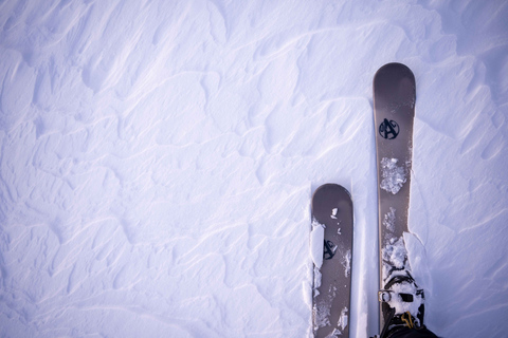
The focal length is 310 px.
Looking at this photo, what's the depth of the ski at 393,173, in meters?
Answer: The ski at 393,173 is at a depth of 0.925 meters.
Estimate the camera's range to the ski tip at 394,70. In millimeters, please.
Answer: The camera is separated from the ski tip at 394,70 by 924 millimeters.
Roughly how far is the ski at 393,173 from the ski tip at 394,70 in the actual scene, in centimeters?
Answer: The real-world distance between the ski at 393,173 and the ski tip at 394,70 is approximately 30.5 centimeters.
